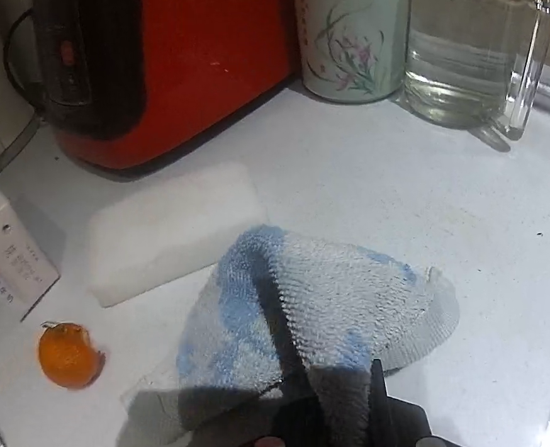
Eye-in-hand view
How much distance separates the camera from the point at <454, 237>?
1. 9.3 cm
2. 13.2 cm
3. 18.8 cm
3
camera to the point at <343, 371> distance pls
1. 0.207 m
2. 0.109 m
2
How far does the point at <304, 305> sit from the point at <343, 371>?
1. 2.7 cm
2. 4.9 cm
1
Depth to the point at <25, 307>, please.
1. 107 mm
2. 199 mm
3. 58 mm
2
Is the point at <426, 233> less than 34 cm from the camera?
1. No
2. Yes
2
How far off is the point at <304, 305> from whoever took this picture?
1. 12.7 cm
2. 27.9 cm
1
